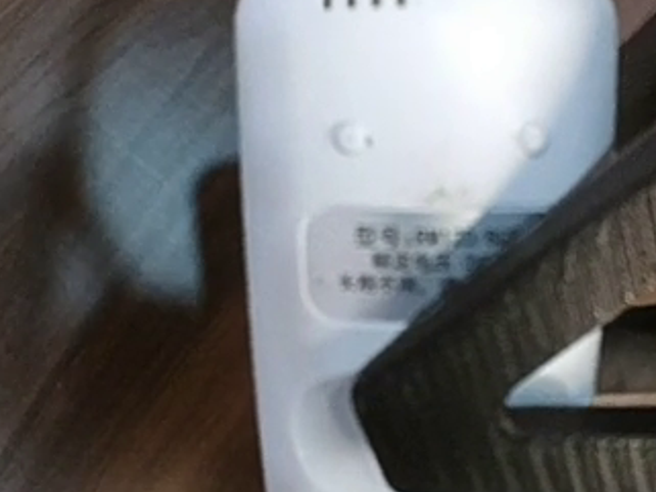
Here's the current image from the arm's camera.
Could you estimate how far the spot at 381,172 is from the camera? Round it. Approximately 7 centimetres.
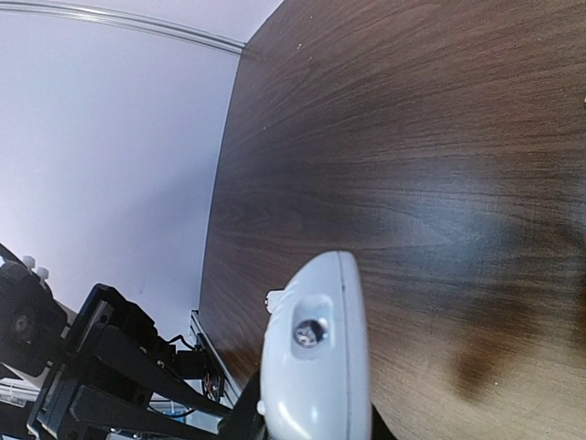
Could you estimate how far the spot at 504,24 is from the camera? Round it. Approximately 14 centimetres.
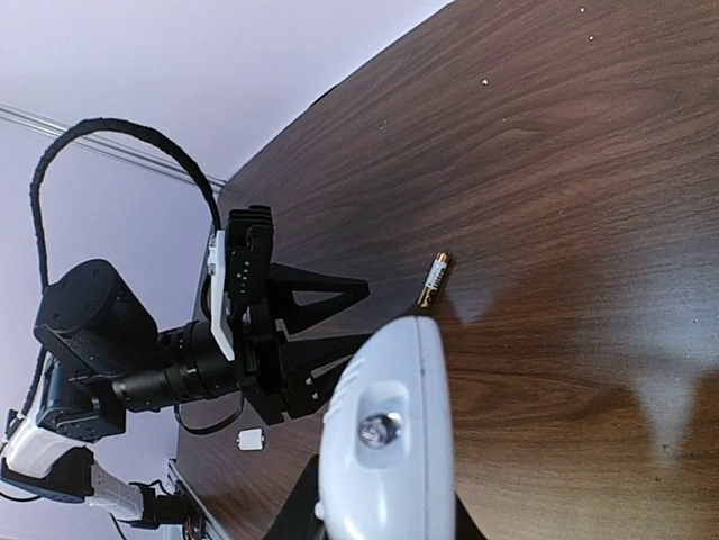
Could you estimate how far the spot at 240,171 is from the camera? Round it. Approximately 82 centimetres.
